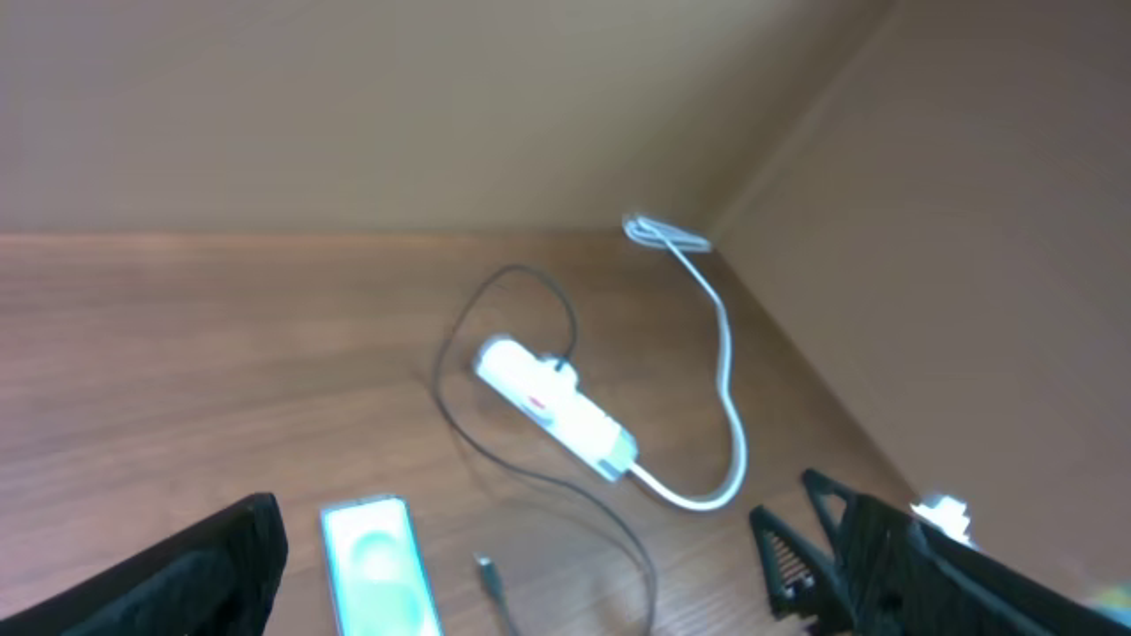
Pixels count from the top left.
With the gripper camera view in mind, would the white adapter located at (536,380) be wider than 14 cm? nope
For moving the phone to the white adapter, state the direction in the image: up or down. up
